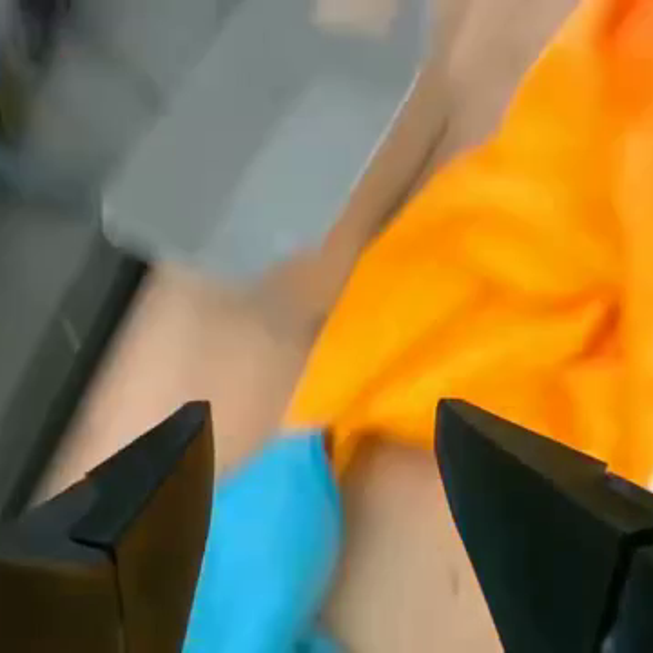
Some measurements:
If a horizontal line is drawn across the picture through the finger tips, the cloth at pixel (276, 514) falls below it.
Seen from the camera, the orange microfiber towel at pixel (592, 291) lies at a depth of 10.4 inches.
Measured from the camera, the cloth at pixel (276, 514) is 10.7 inches away.
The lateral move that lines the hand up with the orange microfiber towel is 5.3 inches right.
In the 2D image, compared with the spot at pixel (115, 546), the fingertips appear higher.
